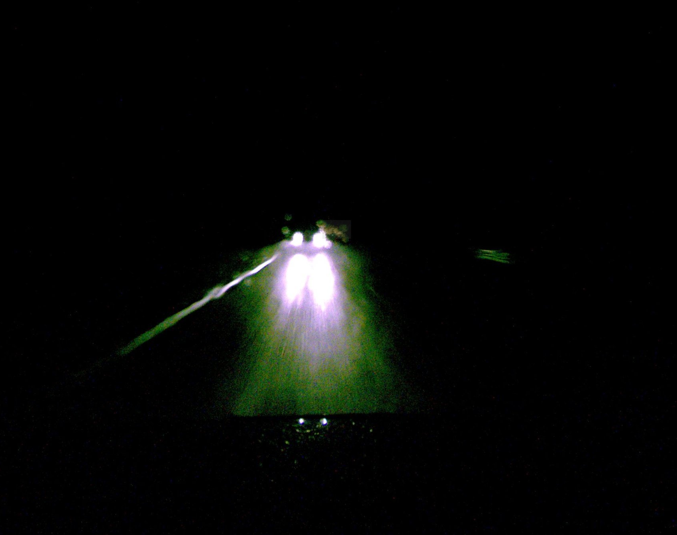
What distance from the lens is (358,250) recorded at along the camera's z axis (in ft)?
84.0

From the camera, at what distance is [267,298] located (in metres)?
8.94

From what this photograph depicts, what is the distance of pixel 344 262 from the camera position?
17802mm

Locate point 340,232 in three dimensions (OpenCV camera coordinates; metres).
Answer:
(0.46, -6.32, 65.05)

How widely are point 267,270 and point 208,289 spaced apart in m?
5.36

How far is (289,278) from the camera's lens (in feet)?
40.1

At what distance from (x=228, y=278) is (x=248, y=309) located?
13.2 ft

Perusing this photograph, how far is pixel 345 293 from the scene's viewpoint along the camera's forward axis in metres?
9.80

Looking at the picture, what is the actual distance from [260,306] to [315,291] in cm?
216

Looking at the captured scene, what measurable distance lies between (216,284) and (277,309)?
127 inches

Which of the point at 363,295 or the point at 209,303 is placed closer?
the point at 209,303

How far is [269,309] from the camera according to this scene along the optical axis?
25.1 ft

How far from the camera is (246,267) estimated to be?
567 inches

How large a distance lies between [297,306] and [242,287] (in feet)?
11.2

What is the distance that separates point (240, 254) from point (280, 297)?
993cm

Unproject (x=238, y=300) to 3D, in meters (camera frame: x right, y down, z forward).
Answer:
(-2.40, 0.80, 8.66)

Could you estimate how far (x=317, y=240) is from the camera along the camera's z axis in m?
26.3

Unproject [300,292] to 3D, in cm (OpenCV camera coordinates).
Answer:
(-99, 65, 957)

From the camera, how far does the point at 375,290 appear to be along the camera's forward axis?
9.94 meters
